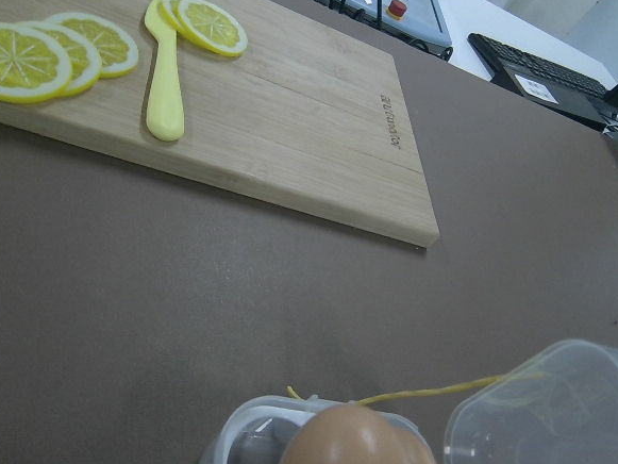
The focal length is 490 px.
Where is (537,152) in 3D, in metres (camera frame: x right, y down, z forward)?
(0.265, -0.092, 0.573)

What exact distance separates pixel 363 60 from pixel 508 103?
0.816 ft

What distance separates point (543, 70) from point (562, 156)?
51.0cm

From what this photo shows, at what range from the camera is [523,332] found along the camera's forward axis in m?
0.36

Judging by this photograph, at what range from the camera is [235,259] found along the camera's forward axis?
28.5cm

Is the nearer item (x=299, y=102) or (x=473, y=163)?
(x=299, y=102)

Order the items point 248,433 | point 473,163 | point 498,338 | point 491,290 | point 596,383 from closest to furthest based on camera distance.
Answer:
point 596,383 → point 248,433 → point 498,338 → point 491,290 → point 473,163

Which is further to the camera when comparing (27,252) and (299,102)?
(299,102)

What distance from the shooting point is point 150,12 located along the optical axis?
1.159 ft

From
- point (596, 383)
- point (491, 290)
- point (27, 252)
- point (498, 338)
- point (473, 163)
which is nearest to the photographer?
point (596, 383)

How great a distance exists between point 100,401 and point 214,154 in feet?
0.51

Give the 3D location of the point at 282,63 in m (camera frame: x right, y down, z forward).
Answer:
(-0.022, -0.138, 0.405)

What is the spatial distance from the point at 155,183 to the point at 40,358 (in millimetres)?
119

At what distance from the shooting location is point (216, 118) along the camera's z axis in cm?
32.5

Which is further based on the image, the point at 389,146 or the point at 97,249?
the point at 389,146

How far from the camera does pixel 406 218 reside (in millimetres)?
356

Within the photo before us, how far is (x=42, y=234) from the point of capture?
240mm

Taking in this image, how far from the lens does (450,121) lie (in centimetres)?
51.6

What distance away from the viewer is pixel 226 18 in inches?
15.28

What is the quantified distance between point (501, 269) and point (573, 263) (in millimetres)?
108

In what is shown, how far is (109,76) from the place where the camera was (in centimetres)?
29.9

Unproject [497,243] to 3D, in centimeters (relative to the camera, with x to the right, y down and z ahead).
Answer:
(15.9, 0.9, 42.0)

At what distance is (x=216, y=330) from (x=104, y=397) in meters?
0.06
